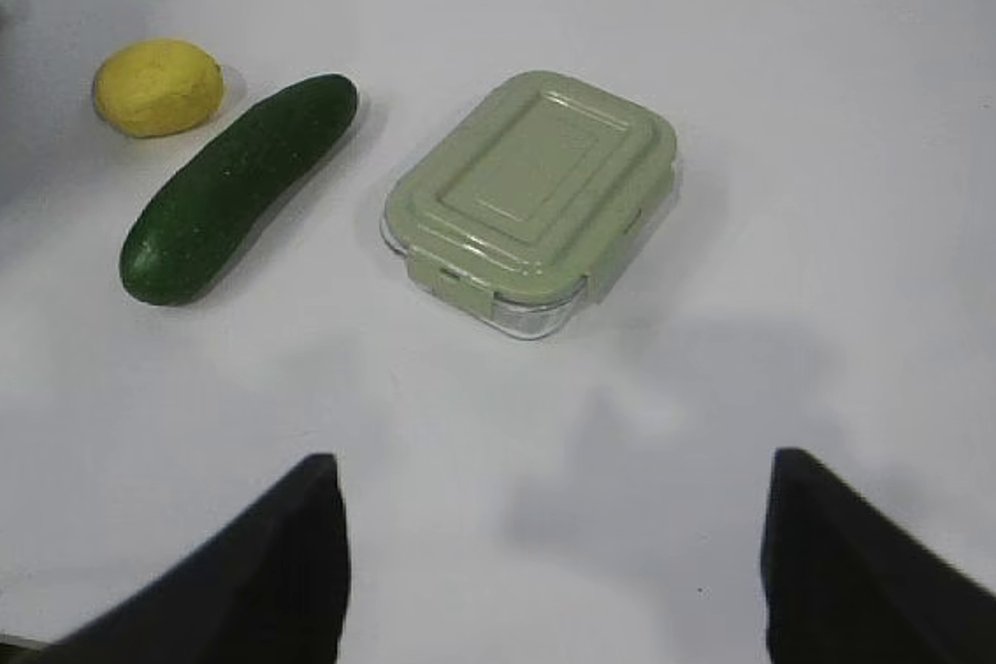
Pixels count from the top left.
Tell me whether the jaws would still fall short of the cucumber at <199, 220> once pushed 0.2 metres along their axis. (Y/N) Y
Sideways, where's the lemon compared to the fingertips, in m? Count right as positive. -0.206
Which side would I find the cucumber at <199, 220> on relative to my fingers, left or right? left
What's the approach-axis offset to the lemon from the fingertips, in m? 0.386
